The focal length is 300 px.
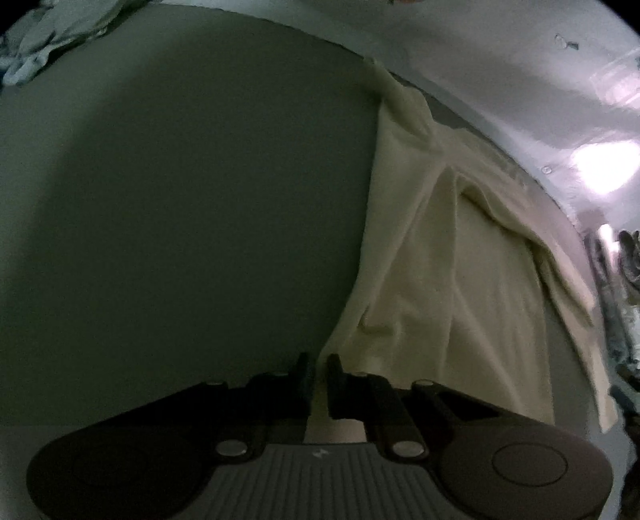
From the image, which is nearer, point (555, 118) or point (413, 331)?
point (413, 331)

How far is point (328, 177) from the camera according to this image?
23.1 cm

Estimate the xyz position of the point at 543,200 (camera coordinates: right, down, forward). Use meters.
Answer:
(0.454, -0.164, 0.485)

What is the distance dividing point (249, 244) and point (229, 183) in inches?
1.95

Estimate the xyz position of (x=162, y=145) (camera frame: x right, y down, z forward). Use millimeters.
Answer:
(-120, -99, 180)

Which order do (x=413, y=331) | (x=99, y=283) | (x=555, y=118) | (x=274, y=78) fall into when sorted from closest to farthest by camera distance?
1. (x=99, y=283)
2. (x=413, y=331)
3. (x=274, y=78)
4. (x=555, y=118)

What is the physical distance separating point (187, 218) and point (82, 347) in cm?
10.0

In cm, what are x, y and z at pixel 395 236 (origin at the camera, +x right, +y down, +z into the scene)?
(4.6, -2.8, 19.4)

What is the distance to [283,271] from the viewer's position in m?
0.182

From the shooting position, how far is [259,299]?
0.169m

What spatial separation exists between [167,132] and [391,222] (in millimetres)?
184

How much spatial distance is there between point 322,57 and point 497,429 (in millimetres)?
449

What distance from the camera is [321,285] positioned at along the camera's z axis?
0.618ft

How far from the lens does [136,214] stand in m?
0.155

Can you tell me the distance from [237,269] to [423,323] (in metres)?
0.118

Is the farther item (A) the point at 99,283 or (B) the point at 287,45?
(B) the point at 287,45

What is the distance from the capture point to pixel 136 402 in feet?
0.388

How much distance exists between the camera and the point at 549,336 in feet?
0.934

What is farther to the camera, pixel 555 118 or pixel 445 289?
pixel 555 118

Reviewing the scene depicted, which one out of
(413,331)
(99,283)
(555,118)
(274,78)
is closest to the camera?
(99,283)

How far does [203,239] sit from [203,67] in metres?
0.215

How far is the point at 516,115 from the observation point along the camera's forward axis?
420 millimetres

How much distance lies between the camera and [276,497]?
0.141 ft
